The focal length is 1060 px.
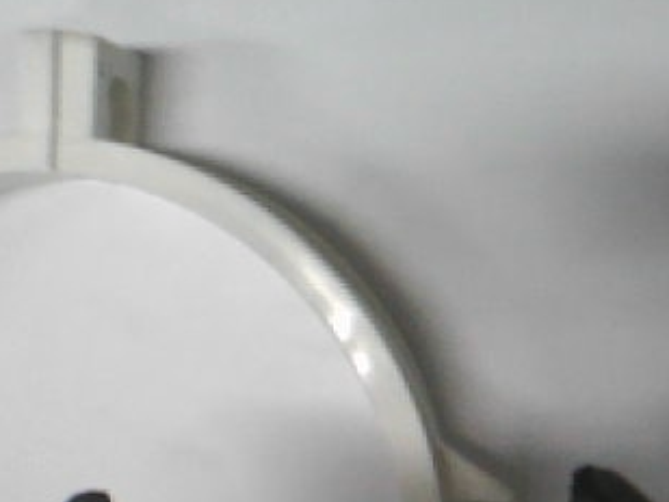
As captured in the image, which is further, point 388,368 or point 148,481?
point 148,481

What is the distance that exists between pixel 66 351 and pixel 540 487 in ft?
0.256

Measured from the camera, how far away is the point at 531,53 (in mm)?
161

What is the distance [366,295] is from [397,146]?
0.024 metres

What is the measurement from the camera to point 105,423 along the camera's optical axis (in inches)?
6.76

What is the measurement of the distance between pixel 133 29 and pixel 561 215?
0.241 feet

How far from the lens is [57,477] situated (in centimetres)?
17.2

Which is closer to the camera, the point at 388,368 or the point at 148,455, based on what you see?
the point at 388,368

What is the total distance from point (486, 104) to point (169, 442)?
0.239ft

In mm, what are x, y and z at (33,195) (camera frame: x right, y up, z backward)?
(-49, 9, -173)

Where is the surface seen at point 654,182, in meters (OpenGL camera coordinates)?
(0.048, 0.010, -0.159)

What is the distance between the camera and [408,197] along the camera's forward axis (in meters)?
0.165

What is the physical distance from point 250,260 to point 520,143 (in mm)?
46

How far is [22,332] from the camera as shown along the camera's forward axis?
0.568 feet

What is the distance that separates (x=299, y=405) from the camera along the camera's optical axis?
6.61 inches

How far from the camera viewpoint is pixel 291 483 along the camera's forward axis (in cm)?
16.8

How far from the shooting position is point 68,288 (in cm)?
17.2

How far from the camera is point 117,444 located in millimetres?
171

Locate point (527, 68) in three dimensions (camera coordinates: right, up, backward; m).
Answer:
(0.029, 0.028, -0.161)
